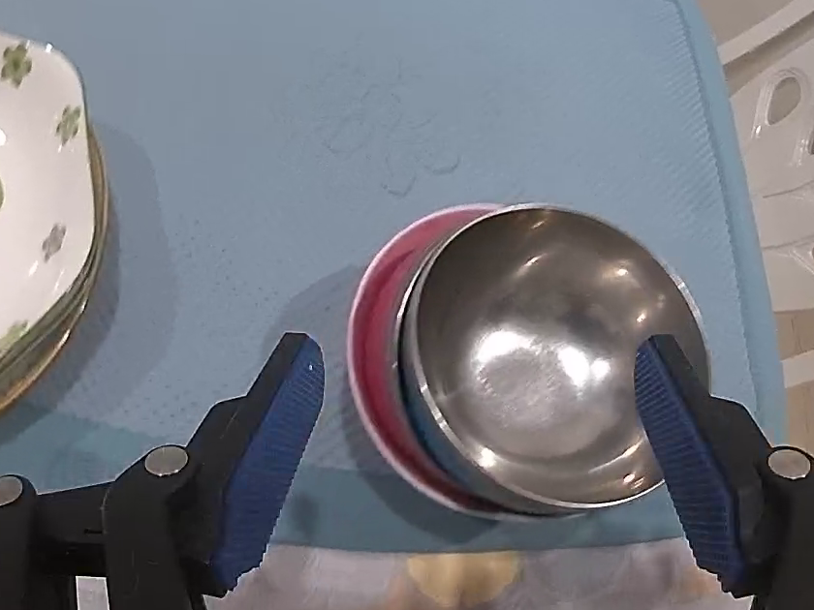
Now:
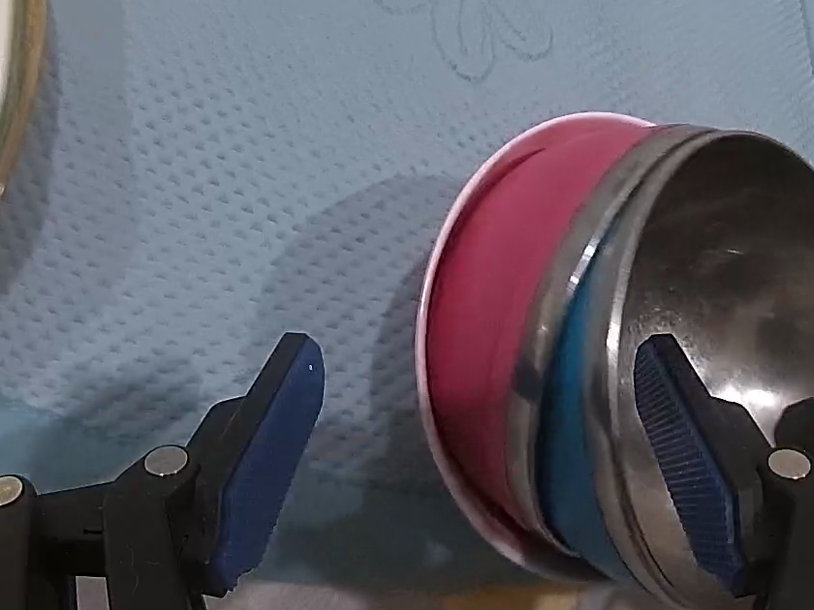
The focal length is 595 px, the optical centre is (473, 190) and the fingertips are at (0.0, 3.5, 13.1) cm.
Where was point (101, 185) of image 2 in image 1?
[152, 282]
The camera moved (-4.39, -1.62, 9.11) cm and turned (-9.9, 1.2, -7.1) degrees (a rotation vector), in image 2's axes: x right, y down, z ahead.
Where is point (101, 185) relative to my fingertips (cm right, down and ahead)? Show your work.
In image 1: (152, 282)
Lens distortion: too large to triangulate
Estimated depth ≈ 15.5 cm
Right of the camera ≈ -11.3 cm
Down from the camera ≈ -0.2 cm
From the fingertips = (right, down, depth) - fingertips = (-11.3, -0.2, 15.5) - (0.0, 3.5, 13.1) = (-11.3, -3.7, 2.4) cm
Would the fingertips close on that exact spot? no
